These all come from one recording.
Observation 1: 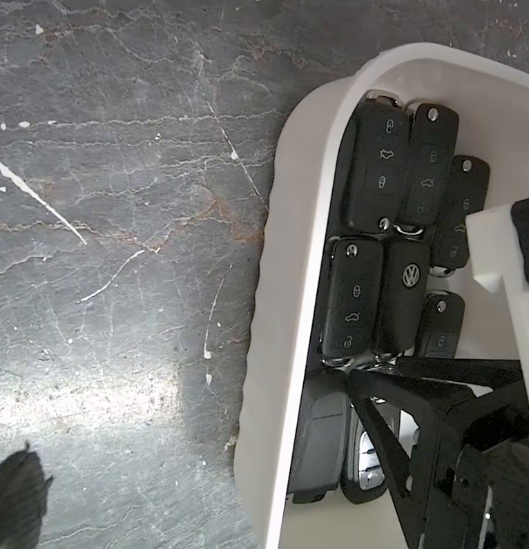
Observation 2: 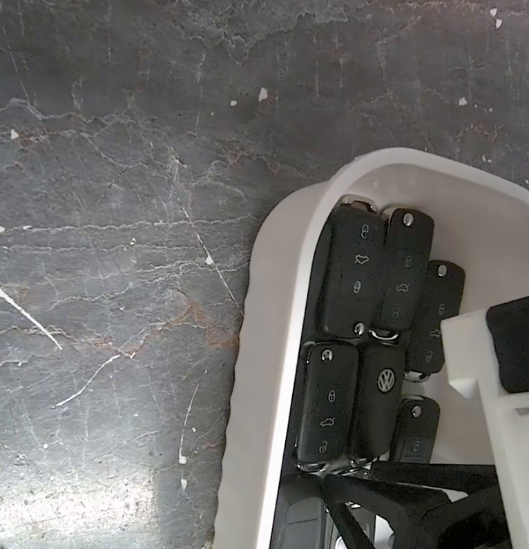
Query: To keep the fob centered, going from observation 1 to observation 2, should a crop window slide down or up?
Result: Down
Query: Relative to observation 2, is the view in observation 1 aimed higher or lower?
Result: Lower
